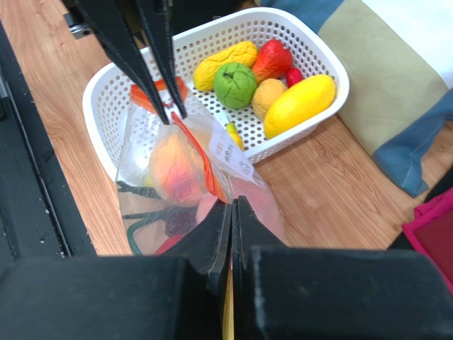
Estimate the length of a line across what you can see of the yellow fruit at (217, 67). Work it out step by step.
Physical span ≈ 12.0 cm
Edges: (193, 82), (255, 46)
Span in pixels = √((255 - 193)² + (82 - 46)²) = 72 px
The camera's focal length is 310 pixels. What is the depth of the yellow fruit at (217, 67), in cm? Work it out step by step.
Distance = focal length × physical span / span in pixels = 310 × 12.0 / 72 = 51.7 cm
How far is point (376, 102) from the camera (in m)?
0.418
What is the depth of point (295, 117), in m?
0.408
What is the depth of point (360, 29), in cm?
41.5
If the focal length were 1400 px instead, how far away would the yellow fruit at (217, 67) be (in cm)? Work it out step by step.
Distance = focal length × physical span / span in pixels = 1400 × 12.0 / 72 = 233.3 cm
